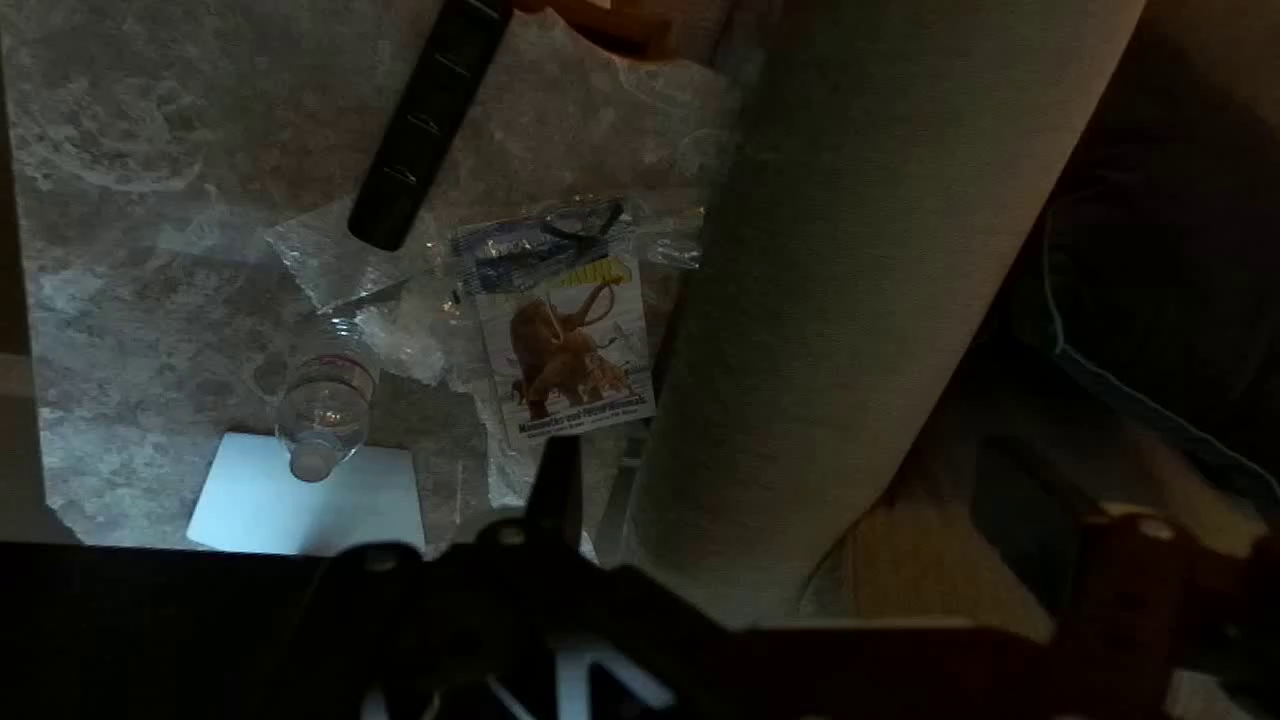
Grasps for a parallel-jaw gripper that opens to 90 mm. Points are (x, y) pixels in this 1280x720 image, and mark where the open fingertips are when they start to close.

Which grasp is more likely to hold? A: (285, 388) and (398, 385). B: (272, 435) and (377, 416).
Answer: B

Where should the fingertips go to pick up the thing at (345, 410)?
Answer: [[265, 412], [377, 438]]

